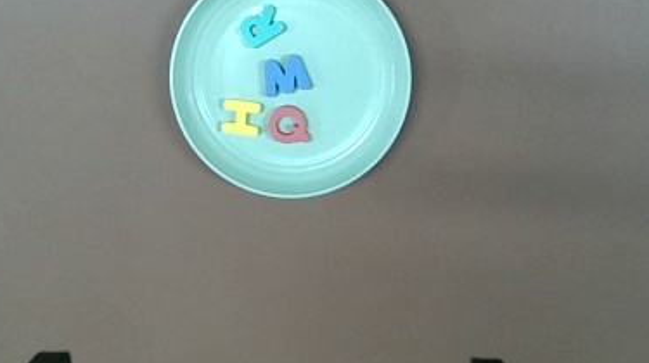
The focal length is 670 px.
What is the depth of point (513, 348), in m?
0.640
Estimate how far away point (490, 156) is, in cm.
59.7
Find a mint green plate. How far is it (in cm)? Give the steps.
Pixel: (340, 28)
Opposite edges: (170, 78), (411, 78)
Apparent size = 411 - 170 = 241 px
Real size ≈ 20.0 cm
Depth = focal length * real size / apparent size = 670 * 20.0 / 241 = 55.6 cm
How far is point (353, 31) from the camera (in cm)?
56.7
